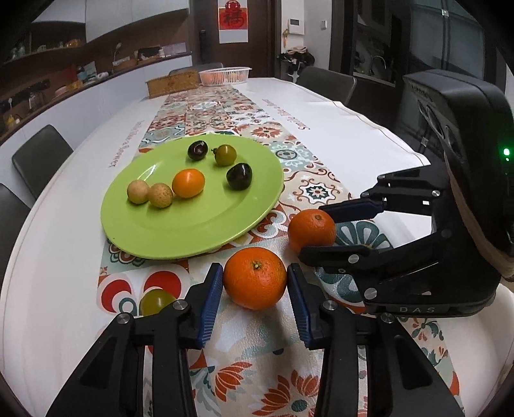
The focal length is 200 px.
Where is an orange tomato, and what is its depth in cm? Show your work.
Position in the image: (188, 184)
Opposite edges: (188, 168), (188, 198)
Size in the image = 198 − 168 = 30 px
Physical size ≈ 3.1 cm
Depth = focal length × physical size ÷ size in the image = 200 × 3.1 ÷ 30 = 20.7 cm
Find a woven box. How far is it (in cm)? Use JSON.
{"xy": [166, 84], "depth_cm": 72.8}
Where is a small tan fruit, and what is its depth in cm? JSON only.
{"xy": [138, 189], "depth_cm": 19.3}
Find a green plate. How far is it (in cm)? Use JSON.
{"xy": [197, 225], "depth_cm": 18.2}
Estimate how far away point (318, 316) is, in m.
0.07
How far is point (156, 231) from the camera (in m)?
0.17
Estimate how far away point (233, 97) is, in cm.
56.2
